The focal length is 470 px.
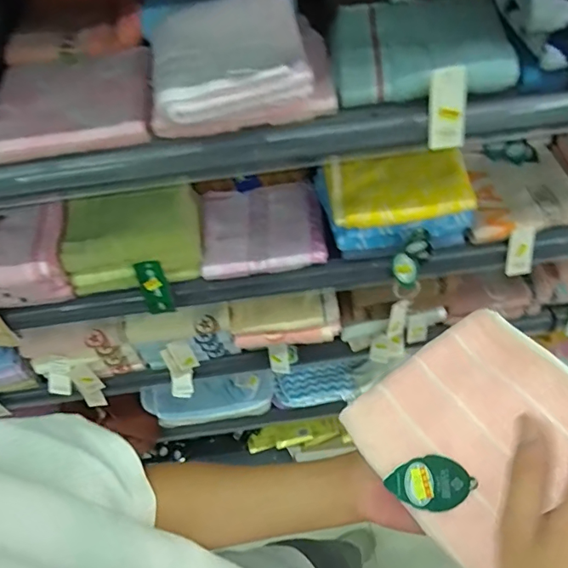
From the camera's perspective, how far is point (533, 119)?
21.69 inches

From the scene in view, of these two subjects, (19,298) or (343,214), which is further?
(19,298)

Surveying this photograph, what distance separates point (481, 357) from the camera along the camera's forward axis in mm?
372

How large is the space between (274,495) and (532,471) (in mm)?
221

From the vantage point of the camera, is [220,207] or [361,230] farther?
[220,207]

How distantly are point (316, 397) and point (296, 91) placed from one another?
0.803 m

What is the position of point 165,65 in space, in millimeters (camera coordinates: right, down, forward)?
(-119, -221, 527)

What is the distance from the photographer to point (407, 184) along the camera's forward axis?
2.114ft

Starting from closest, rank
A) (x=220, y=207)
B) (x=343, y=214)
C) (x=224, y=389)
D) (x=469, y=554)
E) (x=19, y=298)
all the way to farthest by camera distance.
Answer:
(x=469, y=554)
(x=343, y=214)
(x=19, y=298)
(x=220, y=207)
(x=224, y=389)

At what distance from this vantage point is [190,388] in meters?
0.943

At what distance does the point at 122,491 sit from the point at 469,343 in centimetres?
30.4

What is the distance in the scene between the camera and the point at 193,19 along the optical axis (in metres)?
0.529

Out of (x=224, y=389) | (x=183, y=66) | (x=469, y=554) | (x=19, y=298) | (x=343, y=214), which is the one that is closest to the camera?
(x=469, y=554)

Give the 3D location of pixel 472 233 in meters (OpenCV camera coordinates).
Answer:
(0.285, -0.073, 0.704)

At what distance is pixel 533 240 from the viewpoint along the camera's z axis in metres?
0.702

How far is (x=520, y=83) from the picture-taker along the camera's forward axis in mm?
510

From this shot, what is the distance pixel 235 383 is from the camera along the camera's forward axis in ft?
3.575

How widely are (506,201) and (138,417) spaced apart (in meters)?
0.930

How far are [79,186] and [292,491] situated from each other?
407mm

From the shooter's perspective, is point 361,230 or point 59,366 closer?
point 361,230

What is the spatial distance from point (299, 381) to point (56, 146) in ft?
2.584

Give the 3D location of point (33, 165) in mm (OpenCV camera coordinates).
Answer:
(-264, -122, 545)

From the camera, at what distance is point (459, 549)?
1.028ft
